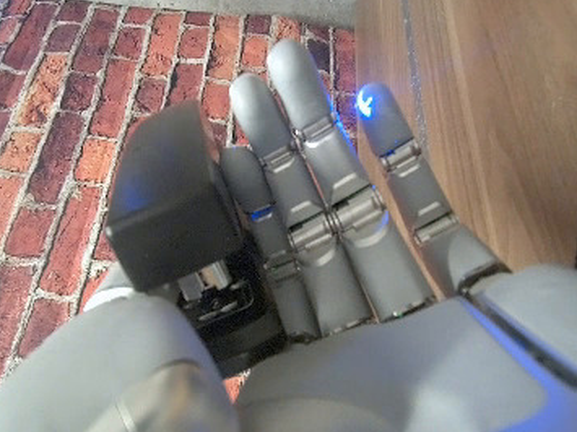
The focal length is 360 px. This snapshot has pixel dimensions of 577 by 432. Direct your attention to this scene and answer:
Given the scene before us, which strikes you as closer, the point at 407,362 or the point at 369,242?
the point at 407,362

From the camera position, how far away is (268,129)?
10.8cm

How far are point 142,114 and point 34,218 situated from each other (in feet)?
0.848

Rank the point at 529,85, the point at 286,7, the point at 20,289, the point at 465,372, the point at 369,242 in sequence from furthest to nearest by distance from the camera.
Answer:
the point at 286,7, the point at 20,289, the point at 529,85, the point at 369,242, the point at 465,372

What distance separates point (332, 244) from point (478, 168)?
0.228 meters

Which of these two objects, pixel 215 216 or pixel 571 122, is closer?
pixel 215 216

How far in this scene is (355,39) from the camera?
0.839 meters

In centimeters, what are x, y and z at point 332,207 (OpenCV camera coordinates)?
(1.3, -0.2, 10.8)

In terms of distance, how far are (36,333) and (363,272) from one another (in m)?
0.587

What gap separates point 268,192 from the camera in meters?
0.111

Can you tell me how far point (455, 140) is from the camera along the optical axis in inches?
12.93

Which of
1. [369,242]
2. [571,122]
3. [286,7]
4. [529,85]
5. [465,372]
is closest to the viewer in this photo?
[465,372]

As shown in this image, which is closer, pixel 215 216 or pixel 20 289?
pixel 215 216

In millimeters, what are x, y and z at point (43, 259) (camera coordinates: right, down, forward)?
(-392, 65, 568)

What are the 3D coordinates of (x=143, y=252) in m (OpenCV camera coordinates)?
(-0.033, 0.008, 0.081)

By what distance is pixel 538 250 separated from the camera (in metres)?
0.216

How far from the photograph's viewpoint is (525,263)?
22.6 cm

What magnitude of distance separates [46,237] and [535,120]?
660mm

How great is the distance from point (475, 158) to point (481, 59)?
7.4cm

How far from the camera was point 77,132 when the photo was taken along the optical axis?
68.4 centimetres

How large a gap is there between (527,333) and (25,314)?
0.646 meters

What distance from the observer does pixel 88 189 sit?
0.632 meters

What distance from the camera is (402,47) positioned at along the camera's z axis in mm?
501
